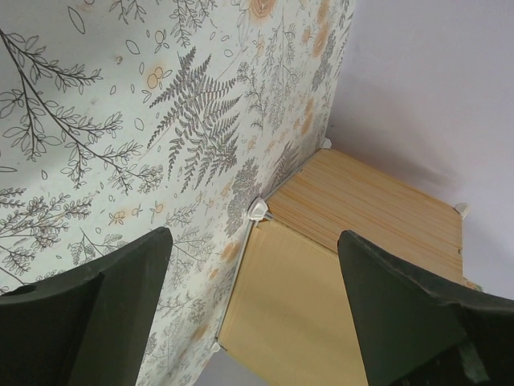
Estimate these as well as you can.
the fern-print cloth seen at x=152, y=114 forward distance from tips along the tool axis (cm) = 8.3
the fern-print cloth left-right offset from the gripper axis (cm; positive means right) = -6.2
